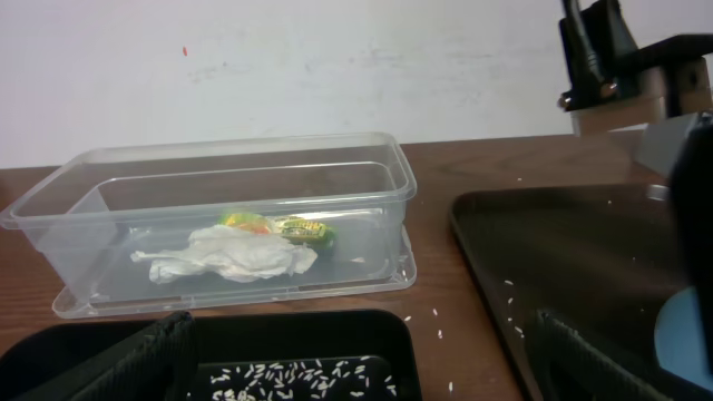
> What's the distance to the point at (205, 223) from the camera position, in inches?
12.1 in or so.
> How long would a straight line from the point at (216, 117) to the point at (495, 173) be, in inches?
Best guess: 16.8 in.
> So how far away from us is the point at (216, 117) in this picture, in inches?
The depth is 22.0 in.
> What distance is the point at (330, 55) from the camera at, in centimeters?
52.8 cm or so.
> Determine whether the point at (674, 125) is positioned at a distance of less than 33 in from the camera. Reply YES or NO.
YES.
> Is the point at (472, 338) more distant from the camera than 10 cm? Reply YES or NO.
YES.
